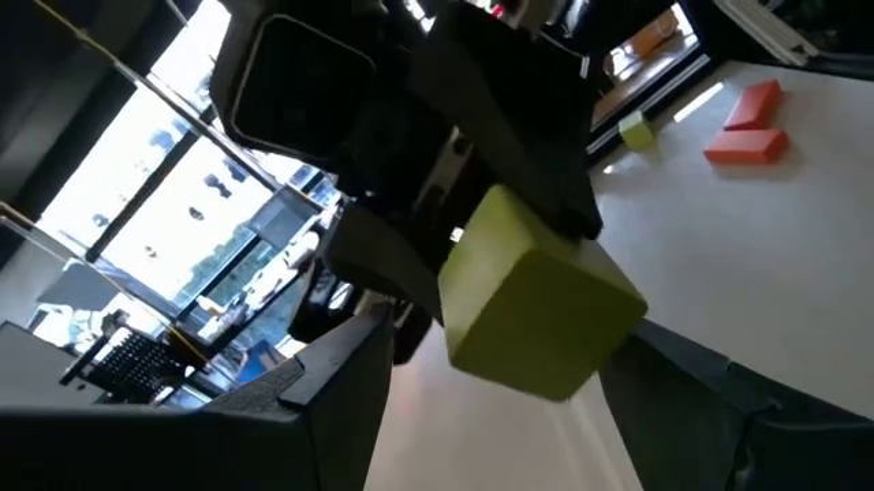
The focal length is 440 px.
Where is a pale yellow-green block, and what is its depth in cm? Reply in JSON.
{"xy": [544, 306], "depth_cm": 8.0}
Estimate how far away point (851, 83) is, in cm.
37.6
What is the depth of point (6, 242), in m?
3.01
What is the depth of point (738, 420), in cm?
5.8
